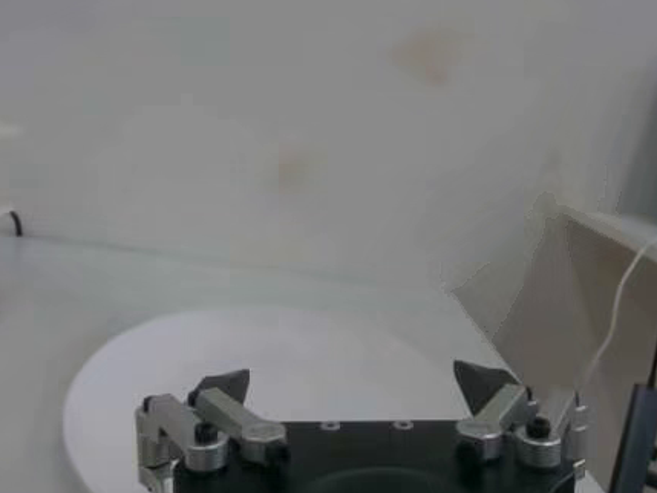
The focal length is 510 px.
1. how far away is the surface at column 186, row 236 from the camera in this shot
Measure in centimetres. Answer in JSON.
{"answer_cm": 70.8}
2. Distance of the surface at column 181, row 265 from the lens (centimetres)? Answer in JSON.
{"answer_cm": 68.3}
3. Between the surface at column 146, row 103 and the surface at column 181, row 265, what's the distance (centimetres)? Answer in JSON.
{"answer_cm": 21.7}
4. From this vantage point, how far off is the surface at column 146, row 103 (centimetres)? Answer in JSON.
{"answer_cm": 66.2}
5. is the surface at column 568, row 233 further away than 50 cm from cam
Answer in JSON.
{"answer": true}
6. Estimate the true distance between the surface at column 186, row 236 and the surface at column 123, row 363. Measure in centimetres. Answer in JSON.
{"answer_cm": 32.0}
